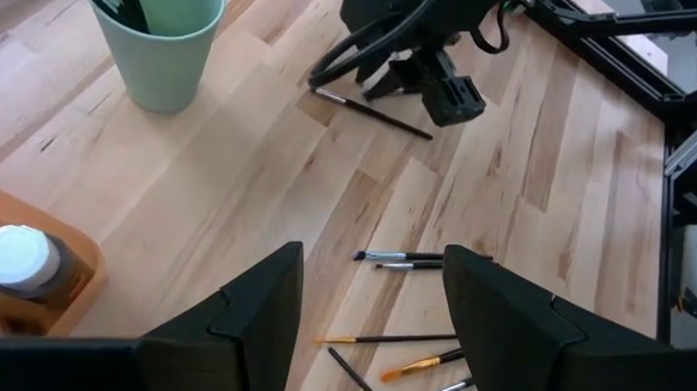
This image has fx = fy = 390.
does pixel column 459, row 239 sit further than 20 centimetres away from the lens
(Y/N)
Y
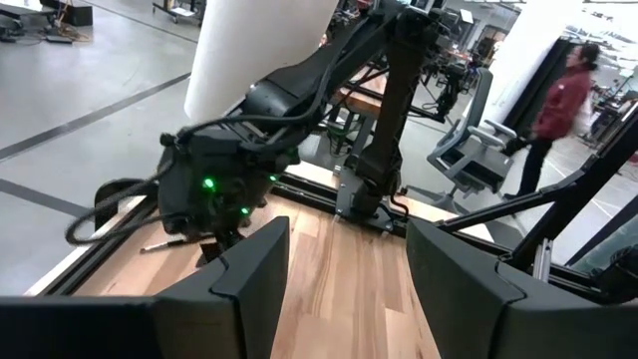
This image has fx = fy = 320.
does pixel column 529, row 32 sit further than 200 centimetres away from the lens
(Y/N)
Y
